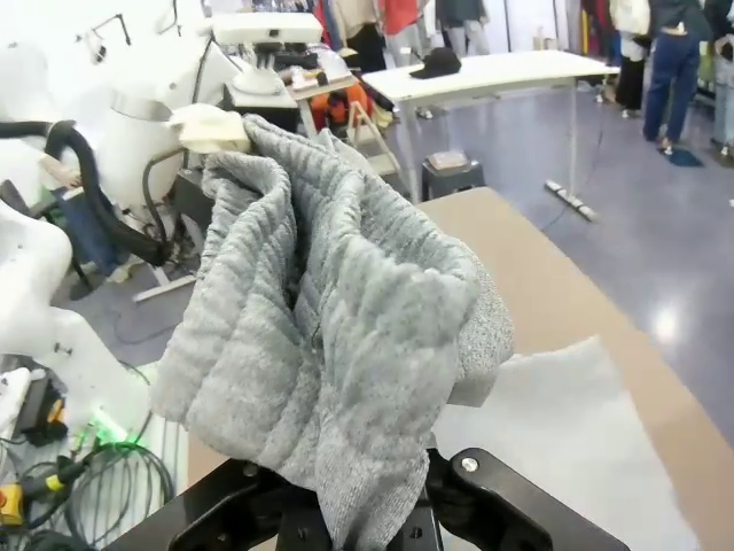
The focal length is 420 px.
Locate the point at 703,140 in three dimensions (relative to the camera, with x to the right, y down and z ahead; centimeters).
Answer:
(281.4, -121.8, 250.4)

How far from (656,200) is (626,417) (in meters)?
2.328

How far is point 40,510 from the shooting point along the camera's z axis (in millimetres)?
488

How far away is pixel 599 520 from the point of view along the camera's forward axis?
11.79 inches

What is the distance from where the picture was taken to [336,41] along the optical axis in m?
3.319

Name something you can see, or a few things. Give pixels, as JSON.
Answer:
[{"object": "waistband", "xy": [332, 320]}]

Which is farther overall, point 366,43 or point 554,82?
point 366,43

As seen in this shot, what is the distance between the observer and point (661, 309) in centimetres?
148.3

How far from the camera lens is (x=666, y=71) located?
2.092 m

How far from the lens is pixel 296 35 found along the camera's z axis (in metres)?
0.263

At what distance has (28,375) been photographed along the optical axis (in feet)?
2.434

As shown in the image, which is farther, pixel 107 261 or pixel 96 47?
pixel 107 261

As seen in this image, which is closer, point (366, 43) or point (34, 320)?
point (34, 320)

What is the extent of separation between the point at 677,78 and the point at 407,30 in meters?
2.317

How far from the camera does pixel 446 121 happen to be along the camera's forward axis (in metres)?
3.607

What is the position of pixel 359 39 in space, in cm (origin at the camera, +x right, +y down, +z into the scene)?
(-7.4, -226.4, 336.7)

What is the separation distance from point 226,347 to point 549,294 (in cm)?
53.5

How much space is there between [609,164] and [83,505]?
10.352ft
